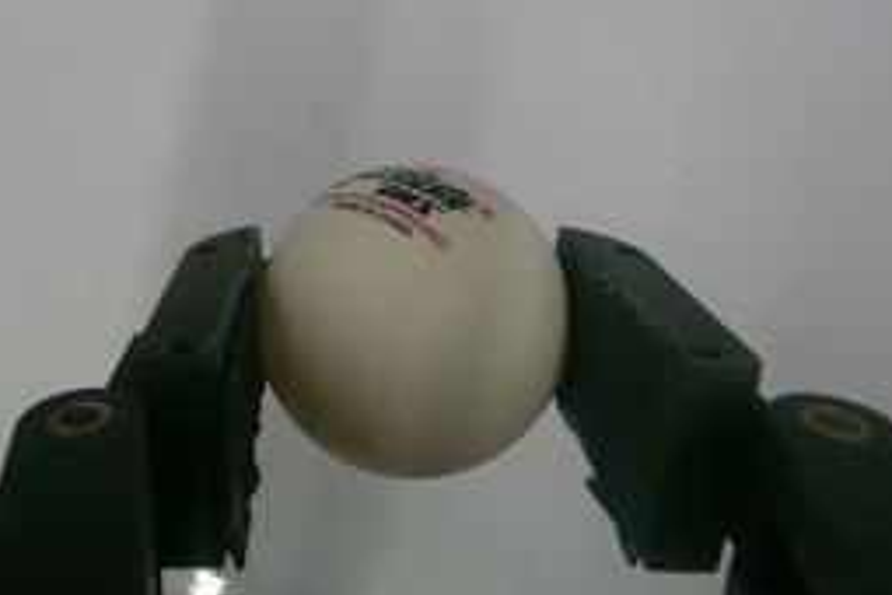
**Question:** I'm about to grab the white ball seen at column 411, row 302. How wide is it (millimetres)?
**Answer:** 32 millimetres.

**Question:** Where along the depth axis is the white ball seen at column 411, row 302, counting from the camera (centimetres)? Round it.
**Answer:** 7 centimetres.

